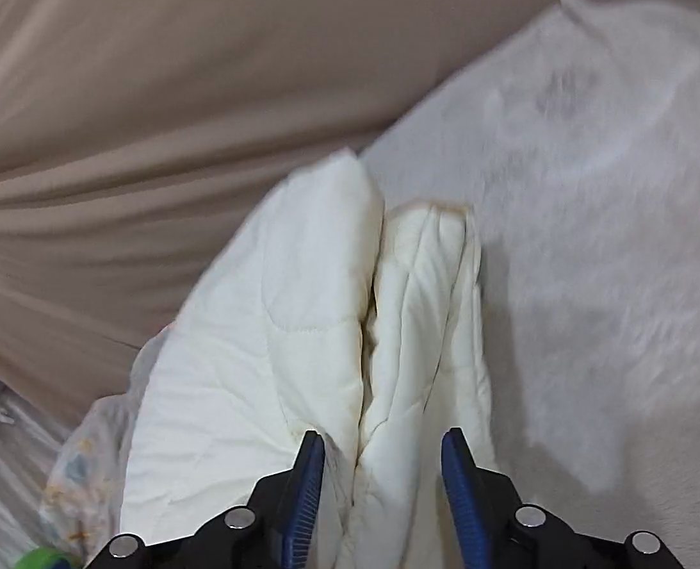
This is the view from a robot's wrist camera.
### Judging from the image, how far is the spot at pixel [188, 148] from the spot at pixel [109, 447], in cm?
Approx. 70.1 cm

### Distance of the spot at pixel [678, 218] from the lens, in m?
Approx. 0.157 m

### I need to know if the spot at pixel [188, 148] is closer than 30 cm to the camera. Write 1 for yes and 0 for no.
0

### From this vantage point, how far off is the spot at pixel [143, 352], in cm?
Approx. 71.1 cm

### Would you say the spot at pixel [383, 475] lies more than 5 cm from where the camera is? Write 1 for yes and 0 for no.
1

